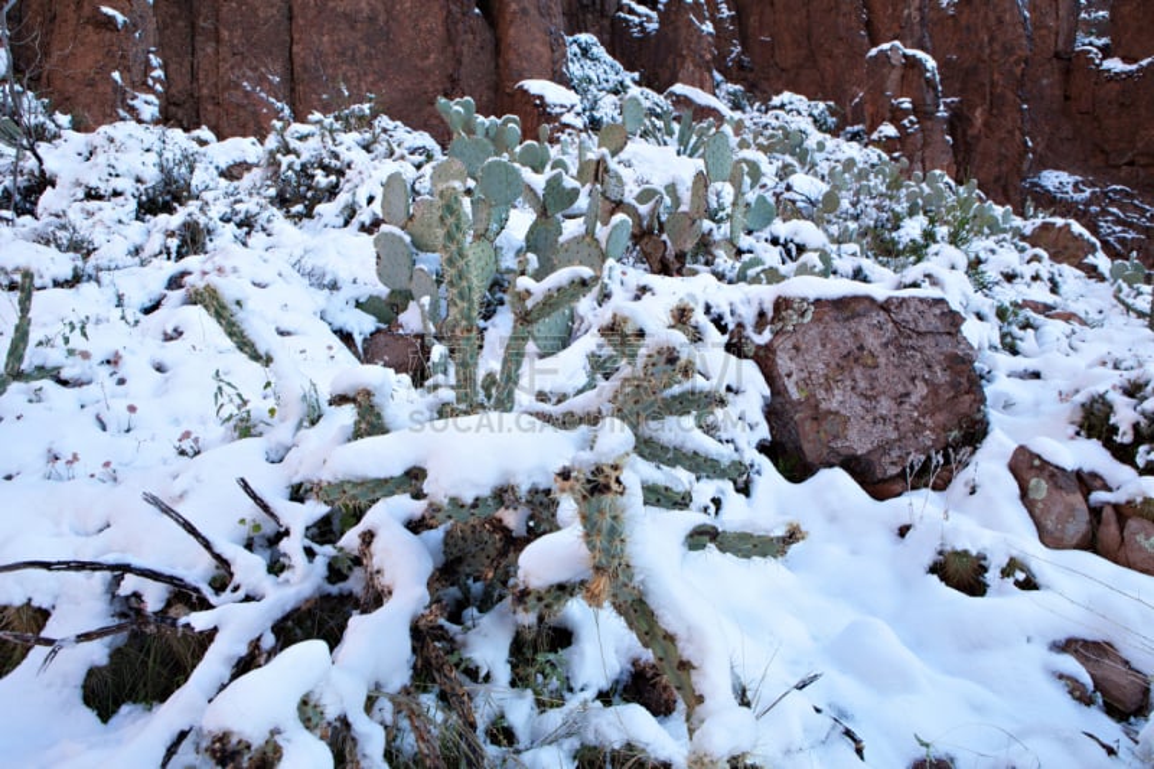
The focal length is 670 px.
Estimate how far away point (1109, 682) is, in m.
2.029
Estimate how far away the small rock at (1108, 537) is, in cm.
263.3
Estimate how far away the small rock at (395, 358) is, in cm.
364.8
